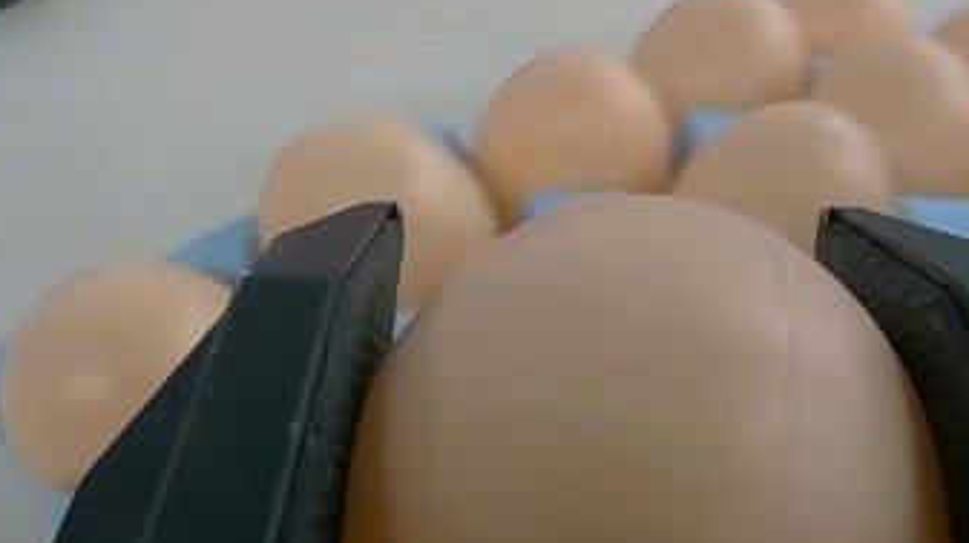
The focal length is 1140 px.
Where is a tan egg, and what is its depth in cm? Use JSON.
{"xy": [110, 334], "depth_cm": 17.4}
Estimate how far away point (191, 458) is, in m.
0.064
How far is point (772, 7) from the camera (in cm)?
25.4
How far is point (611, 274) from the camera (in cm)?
7.7
